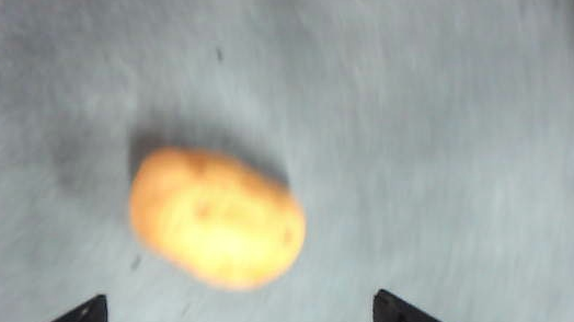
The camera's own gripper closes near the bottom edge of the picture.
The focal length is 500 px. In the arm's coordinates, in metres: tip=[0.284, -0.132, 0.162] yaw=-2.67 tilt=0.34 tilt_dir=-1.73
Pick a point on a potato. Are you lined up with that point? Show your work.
Potato: at (205, 211)
Going straight down, the gripper lands at: (197, 249)
Error right in the picture ~ 0.003 m
Error up in the picture ~ 0.017 m
Picture right, in the arm's axes = (cos(yaw), sin(yaw)) = (cos(-2.67), sin(-2.67)) = (-0.891, -0.454)
Picture up, in the arm's axes = (-sin(yaw), cos(yaw)) = (0.454, -0.891)
Move = error right * picture right + error up * picture up = 0.003 * (-0.891, -0.454) + 0.017 * (0.454, -0.891) = (0.005, -0.017) m
New position = tip + move = (0.284, -0.132) + (0.005, -0.017) = (0.289, -0.149) m
Length of the move = sqrt(0.005**2 + (-0.017)**2) = 0.018 m
Lined up (within 0.02 m)? 0.018 < 0.02, so yes
